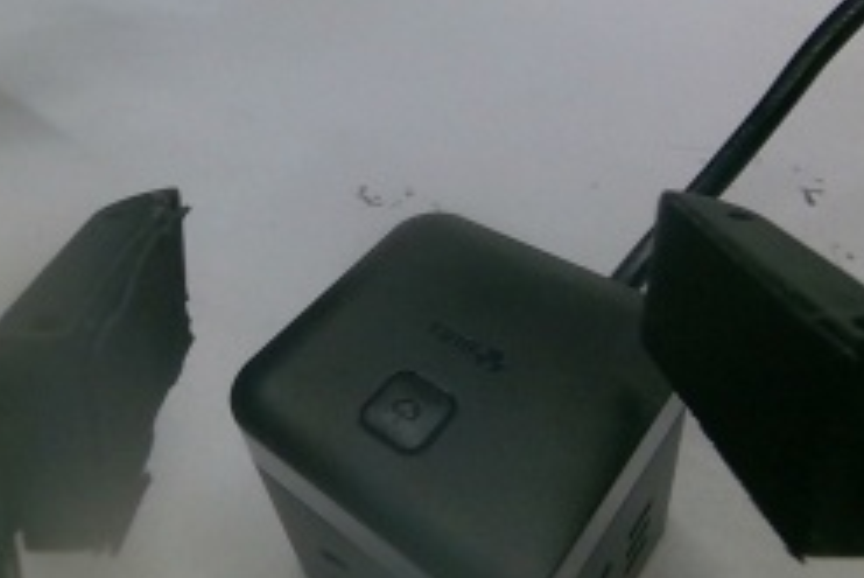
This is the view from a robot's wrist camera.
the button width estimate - 10 millimeters
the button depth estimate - 117 millimeters
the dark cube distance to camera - 114 millimeters
